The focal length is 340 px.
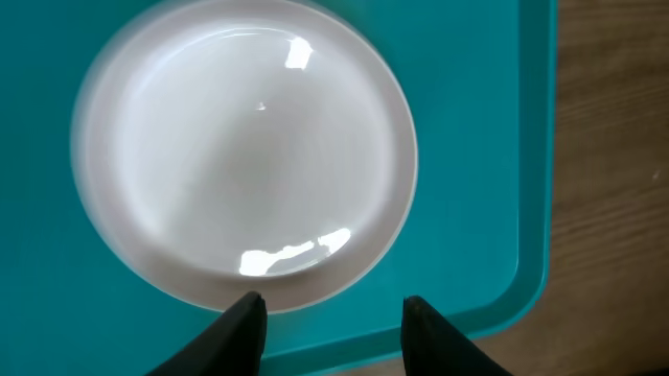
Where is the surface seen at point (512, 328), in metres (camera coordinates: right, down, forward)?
(0.147, 0.116, 0.281)

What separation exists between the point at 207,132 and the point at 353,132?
88 mm

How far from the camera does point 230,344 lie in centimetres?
6.5

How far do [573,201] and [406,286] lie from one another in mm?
139

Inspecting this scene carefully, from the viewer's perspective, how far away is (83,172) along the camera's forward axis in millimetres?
198

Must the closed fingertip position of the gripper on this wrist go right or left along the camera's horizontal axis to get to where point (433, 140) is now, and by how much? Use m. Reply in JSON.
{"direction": "right", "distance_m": 0.064}

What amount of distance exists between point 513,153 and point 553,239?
83 millimetres

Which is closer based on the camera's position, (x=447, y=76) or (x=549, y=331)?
(x=447, y=76)

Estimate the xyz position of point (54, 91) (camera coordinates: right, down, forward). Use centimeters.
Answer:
(-15.4, -5.4, 18.5)

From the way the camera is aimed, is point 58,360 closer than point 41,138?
No

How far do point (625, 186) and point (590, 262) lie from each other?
0.065 metres

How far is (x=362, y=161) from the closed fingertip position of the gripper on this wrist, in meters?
0.134

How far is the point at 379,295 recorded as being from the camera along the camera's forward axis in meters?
0.253

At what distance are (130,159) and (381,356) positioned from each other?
224mm

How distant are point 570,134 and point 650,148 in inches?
2.67

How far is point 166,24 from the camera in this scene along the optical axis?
0.575 ft

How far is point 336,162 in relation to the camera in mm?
216

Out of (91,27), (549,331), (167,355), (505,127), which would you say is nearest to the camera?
(91,27)

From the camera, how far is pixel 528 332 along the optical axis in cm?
28.4

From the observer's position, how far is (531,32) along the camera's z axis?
0.205 m

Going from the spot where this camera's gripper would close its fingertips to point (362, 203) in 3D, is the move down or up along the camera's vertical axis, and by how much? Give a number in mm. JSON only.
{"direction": "up", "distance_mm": 25}

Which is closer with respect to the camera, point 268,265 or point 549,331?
point 268,265

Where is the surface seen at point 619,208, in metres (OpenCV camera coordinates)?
(0.216, 0.015, 0.256)

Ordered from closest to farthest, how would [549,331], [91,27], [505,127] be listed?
[91,27] → [505,127] → [549,331]

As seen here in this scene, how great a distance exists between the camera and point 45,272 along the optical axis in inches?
8.45

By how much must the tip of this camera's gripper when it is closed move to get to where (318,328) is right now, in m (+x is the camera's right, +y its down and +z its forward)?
(-0.012, 0.071, 0.161)

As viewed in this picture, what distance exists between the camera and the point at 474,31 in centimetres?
20.4
